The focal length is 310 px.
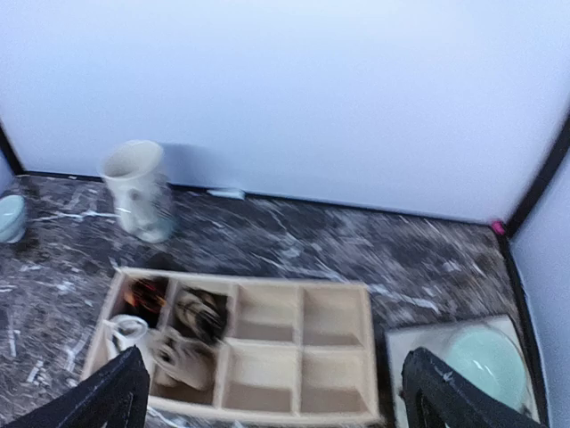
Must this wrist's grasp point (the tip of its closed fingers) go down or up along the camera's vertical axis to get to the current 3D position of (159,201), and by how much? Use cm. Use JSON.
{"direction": "up", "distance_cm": 7.0}

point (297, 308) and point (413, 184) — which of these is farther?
point (413, 184)

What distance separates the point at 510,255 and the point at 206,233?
531 mm

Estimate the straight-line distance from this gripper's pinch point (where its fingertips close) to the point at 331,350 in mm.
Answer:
238

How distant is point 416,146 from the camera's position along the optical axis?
1.420 feet

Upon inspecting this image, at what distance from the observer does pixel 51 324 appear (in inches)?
13.49

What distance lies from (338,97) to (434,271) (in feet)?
0.962

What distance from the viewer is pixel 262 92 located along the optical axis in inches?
16.62

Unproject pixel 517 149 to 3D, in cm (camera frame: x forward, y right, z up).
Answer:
(38.7, 39.6, 10.7)

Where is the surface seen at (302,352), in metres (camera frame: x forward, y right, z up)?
(0.305, 0.028, -0.148)

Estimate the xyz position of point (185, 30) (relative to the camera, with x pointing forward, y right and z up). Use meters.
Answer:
(0.368, -0.130, 0.262)

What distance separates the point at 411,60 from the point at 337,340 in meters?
0.371

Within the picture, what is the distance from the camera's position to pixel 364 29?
0.331 m

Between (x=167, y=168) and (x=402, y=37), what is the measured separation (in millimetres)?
462

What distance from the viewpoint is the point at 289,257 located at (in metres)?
0.438

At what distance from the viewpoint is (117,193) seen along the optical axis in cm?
36.8

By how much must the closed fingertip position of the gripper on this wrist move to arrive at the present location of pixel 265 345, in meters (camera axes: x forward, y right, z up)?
(0.207, -0.012, -0.085)

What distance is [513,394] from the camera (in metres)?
0.225

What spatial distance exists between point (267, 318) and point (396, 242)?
9.26 inches

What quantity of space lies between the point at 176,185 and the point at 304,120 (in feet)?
0.943

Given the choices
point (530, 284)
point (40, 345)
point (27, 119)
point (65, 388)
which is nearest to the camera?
point (65, 388)

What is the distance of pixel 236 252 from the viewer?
0.443 meters

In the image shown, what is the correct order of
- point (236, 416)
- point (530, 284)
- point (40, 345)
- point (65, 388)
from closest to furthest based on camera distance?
1. point (236, 416)
2. point (65, 388)
3. point (40, 345)
4. point (530, 284)

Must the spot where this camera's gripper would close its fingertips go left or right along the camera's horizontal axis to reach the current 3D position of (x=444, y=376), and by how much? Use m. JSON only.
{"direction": "right", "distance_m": 0.048}

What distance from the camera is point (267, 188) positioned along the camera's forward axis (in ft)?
1.801

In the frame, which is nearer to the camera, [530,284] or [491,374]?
[491,374]

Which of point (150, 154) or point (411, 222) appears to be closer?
point (150, 154)
